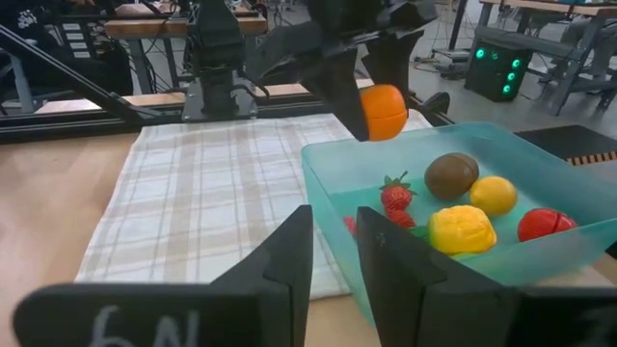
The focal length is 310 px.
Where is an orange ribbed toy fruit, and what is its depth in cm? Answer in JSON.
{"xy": [382, 100], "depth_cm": 25.8}
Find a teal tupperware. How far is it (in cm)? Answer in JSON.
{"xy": [345, 165], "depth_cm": 36.4}
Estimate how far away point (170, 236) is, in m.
0.32
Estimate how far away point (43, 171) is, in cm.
42.4
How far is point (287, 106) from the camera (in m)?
0.58
